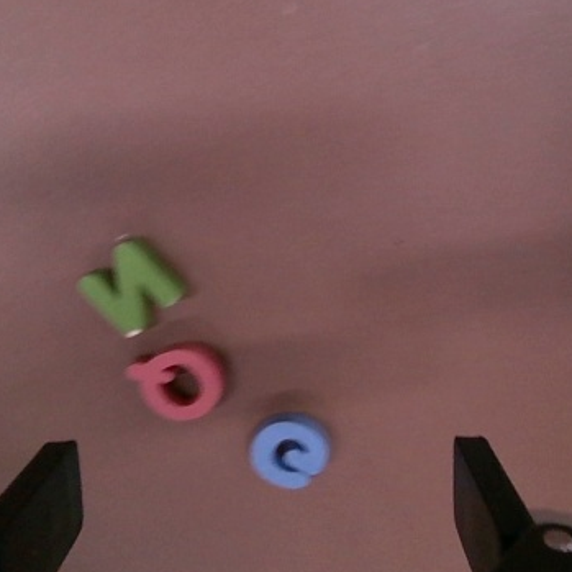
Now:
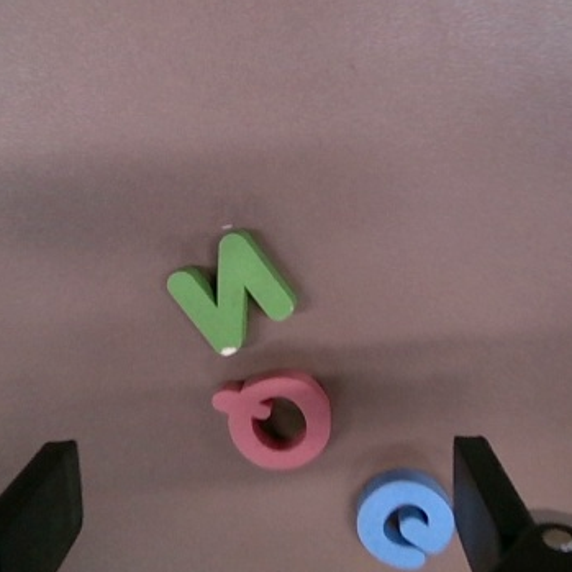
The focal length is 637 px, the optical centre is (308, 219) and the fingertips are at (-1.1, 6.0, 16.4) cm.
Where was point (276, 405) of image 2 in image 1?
[177, 371]
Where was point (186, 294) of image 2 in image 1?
[94, 292]
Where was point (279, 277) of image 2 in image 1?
[167, 273]
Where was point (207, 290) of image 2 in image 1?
[110, 288]
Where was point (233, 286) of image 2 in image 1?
[131, 283]
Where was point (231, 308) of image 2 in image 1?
[132, 300]
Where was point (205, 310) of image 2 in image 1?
[111, 303]
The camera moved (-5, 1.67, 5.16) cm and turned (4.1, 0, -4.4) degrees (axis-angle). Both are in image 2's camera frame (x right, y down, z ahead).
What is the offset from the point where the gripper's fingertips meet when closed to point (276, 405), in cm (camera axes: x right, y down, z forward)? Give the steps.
Same point in image 1: (177, 371)
Lens distortion: small
Corrected for the turn = (177, 371) rotated by (-4.1, 0, 4.4) degrees = (161, 409)
Shift in x = 161 - 276 = -115 px
Pixels from centre = 161 - 308 = -147 px
Depth = (focal length * move right - pixels from centre * move ahead) / shift = (637 * (-5) - (-147) * 5.16) / (-115) = (-3185 - (-758.52)) / (-115) = -2426.48 / (-115) = 21.1 cm
Right of the camera = (x - centre x) * depth / focal length = (276 - 308) * 21.1 / 637 = -1.1 cm
Down from the camera = (y - centre y) * depth / focal length = (405 - 219) * 21.1 / 637 = 6.2 cm
From the fingertips = (right, down, depth) - fingertips = (-1.1, 6.2, 21.1) - (-1.1, 6.0, 16.4) = (0.0, 0.2, 4.7) cm
Between the fingers? no
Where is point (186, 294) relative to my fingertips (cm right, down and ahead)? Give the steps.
Same point in image 1: (94, 292)
Lens distortion: small
Corrected for the turn = (94, 292) rotated by (-4.1, 0, 4.4) degrees = (85, 322)
Shift in x = 85 - 186 = -101 px
Pixels from centre = 85 - 308 = -223 px
Depth = (focal length * move right - pixels from centre * move ahead) / shift = (637 * (-5) - (-223) * 5.16) / (-101) = (-3185 - (-1150.68)) / (-101) = -2034.32 / (-101) = 20.1 cm
Right of the camera = (x - centre x) * depth / focal length = (186 - 308) * 20.1 / 637 = -3.8 cm
Down from the camera = (y - centre y) * depth / focal length = (294 - 219) * 20.1 / 637 = 2.4 cm
From the fingertips = (right, down, depth) - fingertips = (-3.8, 2.4, 20.1) - (-1.1, 6.0, 16.4) = (-2.7, -3.6, 3.7) cm
Between the fingers? no
